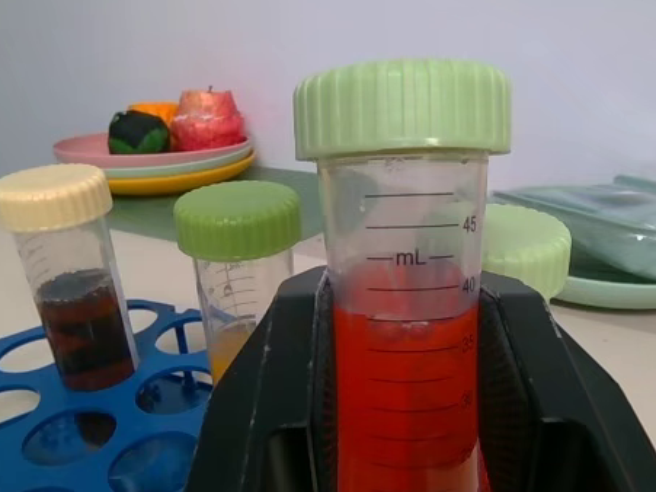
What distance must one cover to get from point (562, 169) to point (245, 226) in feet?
1.47

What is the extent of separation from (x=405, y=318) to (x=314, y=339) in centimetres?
1.5

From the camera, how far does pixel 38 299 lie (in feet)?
0.63

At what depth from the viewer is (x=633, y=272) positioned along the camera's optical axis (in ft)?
1.12

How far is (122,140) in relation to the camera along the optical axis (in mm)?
604

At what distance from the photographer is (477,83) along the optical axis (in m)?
0.08

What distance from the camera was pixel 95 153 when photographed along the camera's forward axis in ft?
2.18

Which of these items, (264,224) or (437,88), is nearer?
(437,88)

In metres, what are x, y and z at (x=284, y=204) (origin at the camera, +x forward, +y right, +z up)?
(0.154, -0.011, 0.011)

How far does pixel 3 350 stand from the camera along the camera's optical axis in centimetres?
23.1

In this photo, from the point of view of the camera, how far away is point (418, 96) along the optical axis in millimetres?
74

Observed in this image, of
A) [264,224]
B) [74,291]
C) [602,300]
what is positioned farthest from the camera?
[602,300]

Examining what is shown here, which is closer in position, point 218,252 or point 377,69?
point 377,69

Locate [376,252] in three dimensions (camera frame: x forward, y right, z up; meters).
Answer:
(0.083, 0.007, -0.001)

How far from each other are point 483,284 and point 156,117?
59.8 centimetres

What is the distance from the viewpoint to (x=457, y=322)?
8.6 centimetres

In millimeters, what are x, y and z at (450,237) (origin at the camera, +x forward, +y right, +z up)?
(82, 17, 1)

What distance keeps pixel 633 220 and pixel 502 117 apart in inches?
13.06

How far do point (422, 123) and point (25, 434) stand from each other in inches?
6.70

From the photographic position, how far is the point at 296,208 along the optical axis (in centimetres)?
15.7

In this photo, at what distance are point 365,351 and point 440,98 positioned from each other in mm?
39

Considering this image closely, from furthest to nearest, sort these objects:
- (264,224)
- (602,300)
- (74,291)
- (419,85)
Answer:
1. (602,300)
2. (74,291)
3. (264,224)
4. (419,85)

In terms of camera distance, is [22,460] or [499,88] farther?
[22,460]
